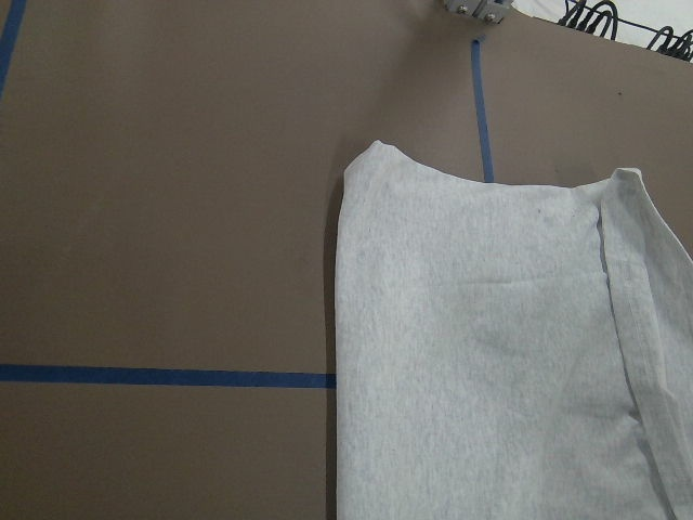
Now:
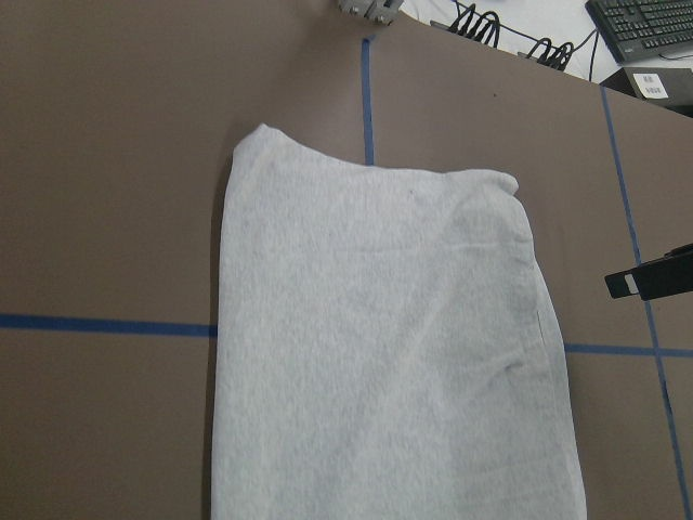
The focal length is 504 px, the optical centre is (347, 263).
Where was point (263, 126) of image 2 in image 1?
[377, 143]
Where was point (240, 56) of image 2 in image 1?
[347, 66]
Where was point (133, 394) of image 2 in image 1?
[248, 458]
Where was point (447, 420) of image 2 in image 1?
[599, 485]
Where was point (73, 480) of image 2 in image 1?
out of view
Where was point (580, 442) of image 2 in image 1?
out of view
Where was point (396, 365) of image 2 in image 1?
[536, 418]
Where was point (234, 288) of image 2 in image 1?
[352, 330]
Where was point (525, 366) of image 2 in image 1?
[683, 417]
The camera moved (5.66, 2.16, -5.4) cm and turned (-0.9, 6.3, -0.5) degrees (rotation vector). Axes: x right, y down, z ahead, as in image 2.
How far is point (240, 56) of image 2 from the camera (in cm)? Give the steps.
Same point in image 1: (347, 66)
Lens distortion: small
With the camera's turn undone = (347, 66) rotated by (0.9, -6.3, 0.5) degrees = (293, 55)
Disparity in x = 293 - 240 = 53 px
Pixels from centre = 293 - 347 = -54 px
Depth = (focal length × move right - pixels from centre × move ahead) / disparity = (504 × 5.66 - (-54) × (-5.4)) / 53 = (2852.64 - 291.6) / 53 = 2561.04 / 53 = 48.3 cm
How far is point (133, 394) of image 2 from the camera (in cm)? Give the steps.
Same point in image 1: (248, 458)
Lens distortion: small
With the camera's turn undone = (248, 458) rotated by (0.9, -6.3, 0.5) degrees = (188, 453)
Disparity in y = 453 - 394 = 59 px
Pixels from centre = 453 - 263 = 190 px
Depth = (focal length × move down - pixels from centre × move ahead) / disparity = (504 × 2.16 - 190 × (-5.4)) / 59 = (1088.64 - (-1026)) / 59 = 2114.64 / 59 = 35.8 cm
